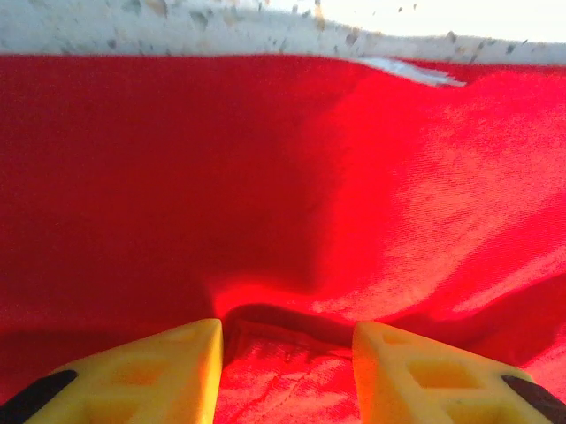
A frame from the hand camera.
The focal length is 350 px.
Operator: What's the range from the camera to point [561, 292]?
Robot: 0.143 metres
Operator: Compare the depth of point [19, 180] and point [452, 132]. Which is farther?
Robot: point [452, 132]
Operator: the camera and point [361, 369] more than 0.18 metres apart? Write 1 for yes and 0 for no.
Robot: 0
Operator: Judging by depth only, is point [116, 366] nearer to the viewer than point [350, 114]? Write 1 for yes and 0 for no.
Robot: 1
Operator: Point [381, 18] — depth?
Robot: 0.096 metres
